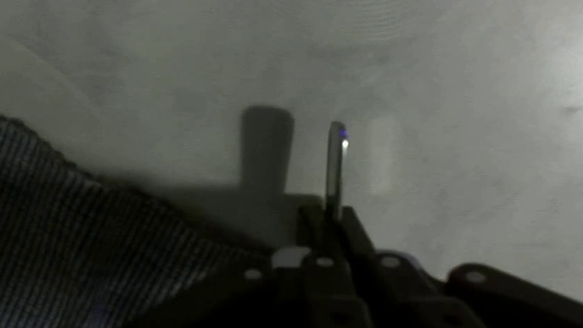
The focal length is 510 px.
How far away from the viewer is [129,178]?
172 millimetres

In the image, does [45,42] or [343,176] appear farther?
[343,176]

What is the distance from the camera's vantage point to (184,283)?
0.18 metres

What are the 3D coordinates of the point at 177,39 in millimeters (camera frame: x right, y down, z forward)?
(-36, -39, 160)

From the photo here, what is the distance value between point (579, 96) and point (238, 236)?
123mm

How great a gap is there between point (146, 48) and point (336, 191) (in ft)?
0.25

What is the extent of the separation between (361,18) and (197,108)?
59 mm

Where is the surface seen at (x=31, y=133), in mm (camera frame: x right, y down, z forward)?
(-86, -10, 163)

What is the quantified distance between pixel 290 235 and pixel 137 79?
0.07 metres

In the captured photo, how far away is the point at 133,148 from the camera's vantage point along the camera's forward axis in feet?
0.56

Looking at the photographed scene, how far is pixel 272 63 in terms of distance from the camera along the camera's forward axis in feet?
0.54

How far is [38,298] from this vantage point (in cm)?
17.5

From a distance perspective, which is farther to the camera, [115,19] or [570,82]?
[570,82]

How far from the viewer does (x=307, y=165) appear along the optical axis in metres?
0.18

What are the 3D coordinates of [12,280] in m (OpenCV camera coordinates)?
(-0.099, 0.041, 0.173)

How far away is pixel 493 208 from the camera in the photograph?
189 millimetres

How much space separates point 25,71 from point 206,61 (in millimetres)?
58

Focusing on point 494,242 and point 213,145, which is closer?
point 213,145

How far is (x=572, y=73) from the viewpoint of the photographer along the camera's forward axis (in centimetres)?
17.7

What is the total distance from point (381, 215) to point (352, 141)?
30 millimetres

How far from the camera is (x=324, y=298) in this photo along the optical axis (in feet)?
0.34
